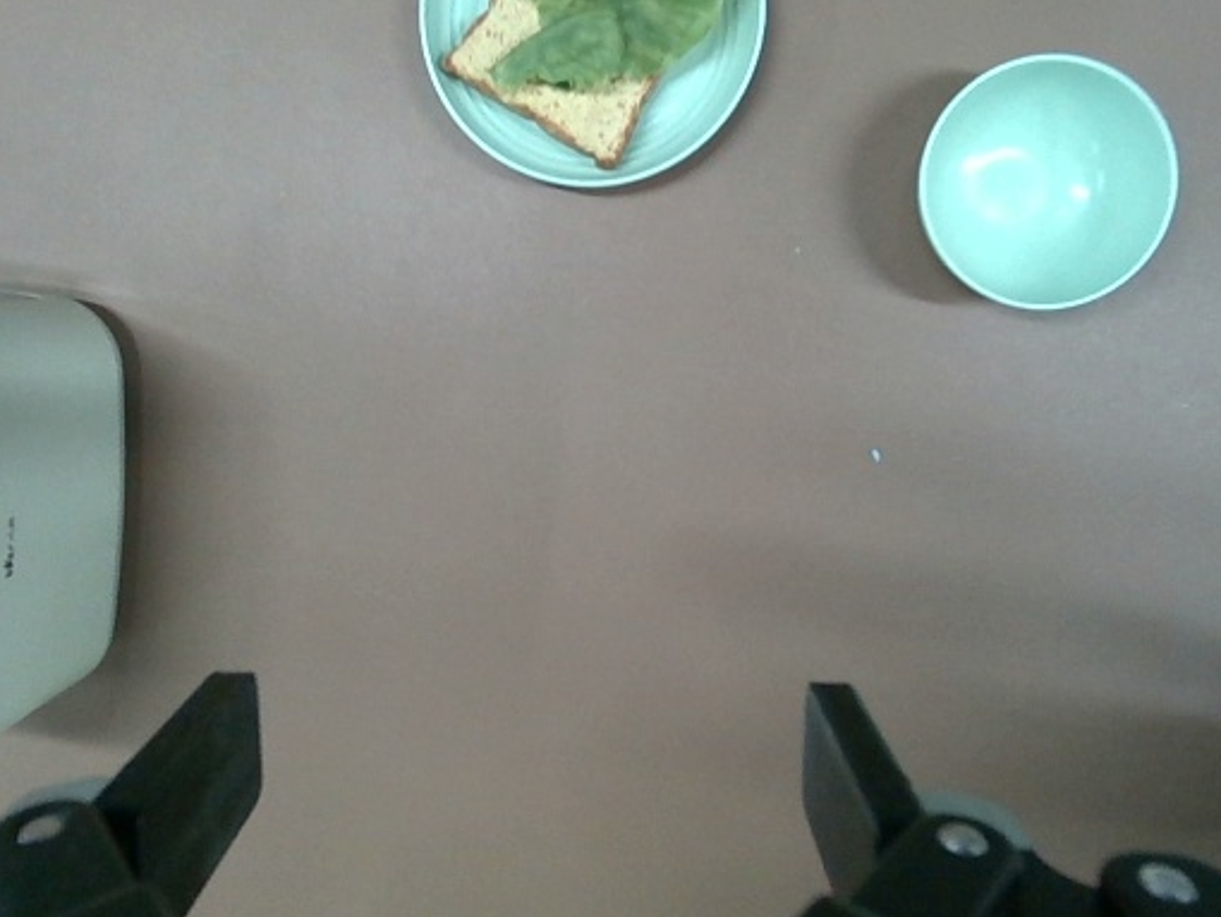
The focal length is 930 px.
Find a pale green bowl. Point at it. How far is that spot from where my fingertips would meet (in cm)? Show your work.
Where the fingertips would meet: at (533, 732), depth: about 16.4 cm
Pale green bowl: at (1049, 173), depth: about 53.3 cm
Forward = object depth - fingertip depth = 53.3 - 16.4 = 36.9 cm
Right of the fingertips: about 27.5 cm
Down from the fingertips: about -18.2 cm
Distance = sqrt(forward^2 + right^2 + down^2) = sqrt(36.9^2 + 27.5^2 + (-18.2)^2) = 49.5 cm
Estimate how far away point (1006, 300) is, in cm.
50.5
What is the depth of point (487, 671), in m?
0.591
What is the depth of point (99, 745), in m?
0.614
